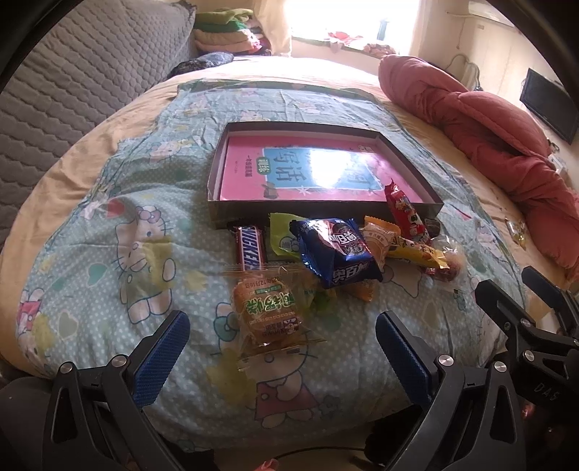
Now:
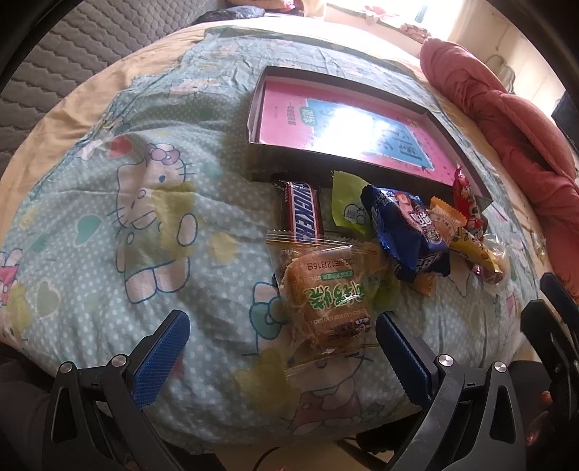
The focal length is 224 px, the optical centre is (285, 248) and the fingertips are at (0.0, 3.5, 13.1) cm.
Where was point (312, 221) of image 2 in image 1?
[257, 254]
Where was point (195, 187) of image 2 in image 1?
[172, 239]
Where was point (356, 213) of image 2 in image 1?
[290, 243]
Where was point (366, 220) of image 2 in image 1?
[299, 247]
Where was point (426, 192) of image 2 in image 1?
[366, 213]
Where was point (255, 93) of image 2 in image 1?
[216, 153]
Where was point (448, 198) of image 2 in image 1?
[386, 213]
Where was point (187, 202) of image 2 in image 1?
[168, 250]
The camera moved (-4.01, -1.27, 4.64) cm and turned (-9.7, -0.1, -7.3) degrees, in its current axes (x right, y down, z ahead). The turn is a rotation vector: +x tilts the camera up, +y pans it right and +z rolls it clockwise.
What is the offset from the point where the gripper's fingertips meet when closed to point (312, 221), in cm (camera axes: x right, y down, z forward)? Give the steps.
Match in image 1: (257, 254)
Lens distortion: small
With the camera's turn undone = (257, 254) rotated by (9.7, 0.1, 7.3) degrees = (259, 212)
Disparity in x = 259 - 312 = -53 px
Pixels from centre = 259 - 285 = -26 px
Depth = (focal length * move right - pixels from centre * move ahead) / disparity = (224 * (-4.01) - (-26) * 4.64) / (-53) = (-898.24 - (-120.64)) / (-53) = -777.6 / (-53) = 14.7 cm
Right of the camera = (x - centre x) * depth / focal length = (312 - 285) * 14.7 / 224 = 1.8 cm
Down from the camera = (y - centre y) * depth / focal length = (221 - 248) * 14.7 / 224 = -1.8 cm
From the fingertips = (right, down, depth) - fingertips = (1.8, -1.8, 14.7) - (0.0, 3.5, 13.1) = (1.8, -5.3, 1.6) cm
Would the fingertips close on that exact spot? no
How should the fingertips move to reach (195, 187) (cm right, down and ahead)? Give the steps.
Match in image 1: (172, 239)
Lens distortion: too large to triangulate
Depth ≈ 14.8 cm
Right of the camera ≈ -6.5 cm
Down from the camera ≈ -4.4 cm
From the fingertips = (right, down, depth) - fingertips = (-6.5, -4.4, 14.8) - (0.0, 3.5, 13.1) = (-6.5, -7.9, 1.7) cm
Would the fingertips close on that exact spot? no
